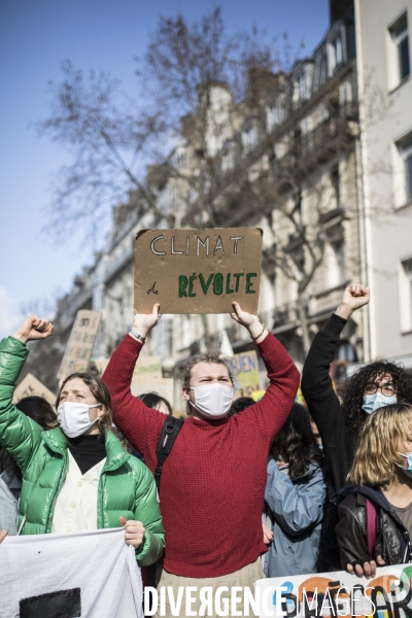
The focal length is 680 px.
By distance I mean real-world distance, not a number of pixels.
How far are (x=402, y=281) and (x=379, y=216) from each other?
2.10 meters

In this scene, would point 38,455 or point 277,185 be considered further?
point 277,185

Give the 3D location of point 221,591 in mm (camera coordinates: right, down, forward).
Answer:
(69, 1228, 2939)

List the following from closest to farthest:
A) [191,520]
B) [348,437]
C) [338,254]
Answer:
[191,520] → [348,437] → [338,254]

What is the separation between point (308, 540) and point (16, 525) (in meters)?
1.48

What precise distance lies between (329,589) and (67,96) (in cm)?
1648

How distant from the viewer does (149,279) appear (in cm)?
347

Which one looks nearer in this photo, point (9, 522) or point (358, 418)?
point (9, 522)

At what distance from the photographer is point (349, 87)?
19.8m

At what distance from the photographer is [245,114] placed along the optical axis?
18062 mm

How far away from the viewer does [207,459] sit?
306 centimetres

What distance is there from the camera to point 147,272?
11.3ft

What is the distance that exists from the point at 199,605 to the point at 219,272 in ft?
5.21

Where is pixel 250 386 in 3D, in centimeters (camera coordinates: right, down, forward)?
(56, 97, 841)

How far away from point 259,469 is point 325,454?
53 cm

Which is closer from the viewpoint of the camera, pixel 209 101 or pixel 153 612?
pixel 153 612

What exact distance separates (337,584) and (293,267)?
2227 cm

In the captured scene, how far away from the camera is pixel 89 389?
10.5 feet

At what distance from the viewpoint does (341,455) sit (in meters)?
3.49

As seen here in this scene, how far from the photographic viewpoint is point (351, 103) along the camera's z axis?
59.0ft

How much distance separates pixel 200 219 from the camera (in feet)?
61.9

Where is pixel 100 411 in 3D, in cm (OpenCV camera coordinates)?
(-50, 48, 320)

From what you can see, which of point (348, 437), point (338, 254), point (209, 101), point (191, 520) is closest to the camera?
point (191, 520)
